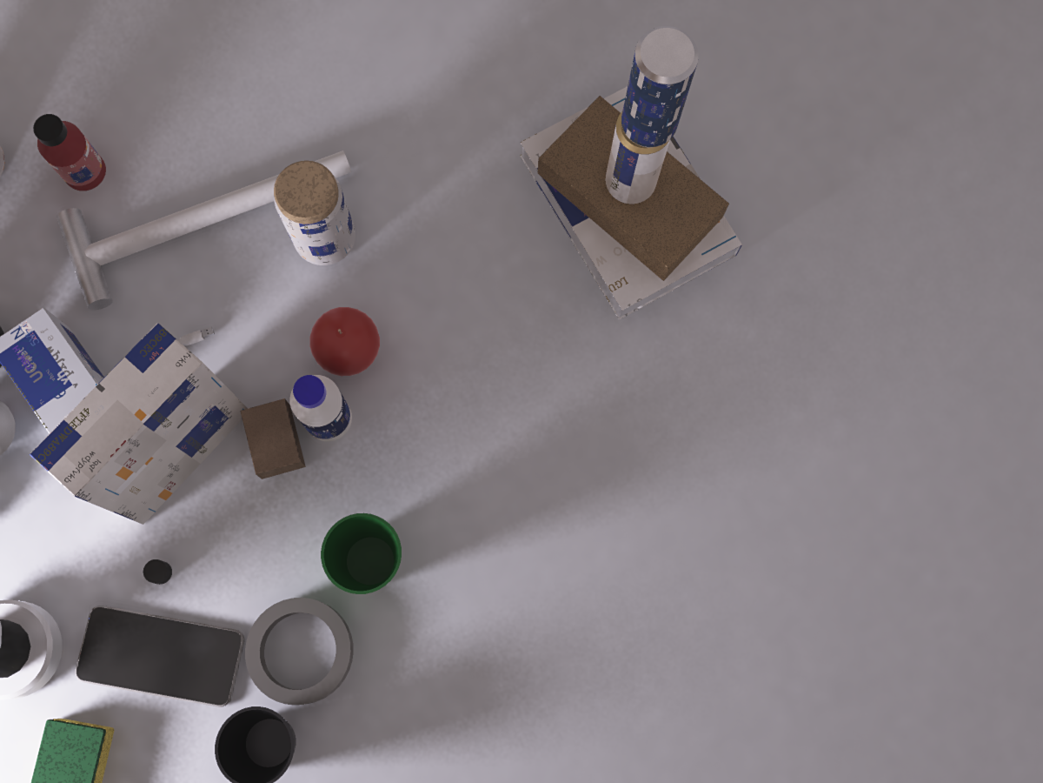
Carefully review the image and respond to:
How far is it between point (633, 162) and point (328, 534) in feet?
1.52

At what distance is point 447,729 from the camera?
1.23m

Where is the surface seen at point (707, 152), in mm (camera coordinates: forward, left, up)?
(1370, -209, 267)

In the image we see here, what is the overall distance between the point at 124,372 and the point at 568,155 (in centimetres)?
50.3

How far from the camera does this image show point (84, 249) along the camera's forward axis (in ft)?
4.29

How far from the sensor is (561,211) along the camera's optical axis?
1.32 metres

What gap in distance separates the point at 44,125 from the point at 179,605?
0.51 metres

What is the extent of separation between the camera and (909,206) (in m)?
1.36

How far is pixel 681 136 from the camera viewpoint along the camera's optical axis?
1.37 metres

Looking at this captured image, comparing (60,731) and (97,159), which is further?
(97,159)

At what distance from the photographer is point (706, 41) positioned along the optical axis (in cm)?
140.0

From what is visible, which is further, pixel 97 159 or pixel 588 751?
pixel 97 159

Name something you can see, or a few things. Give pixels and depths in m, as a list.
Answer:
- cup (255,746): 1.217 m
- bottle (321,407): 1.184 m

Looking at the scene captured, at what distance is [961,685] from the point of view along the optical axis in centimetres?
124.3

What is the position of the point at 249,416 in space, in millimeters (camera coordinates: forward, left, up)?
(1261, 280, -26)

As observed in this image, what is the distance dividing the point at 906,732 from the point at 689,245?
0.54 meters

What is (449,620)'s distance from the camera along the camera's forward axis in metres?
1.25
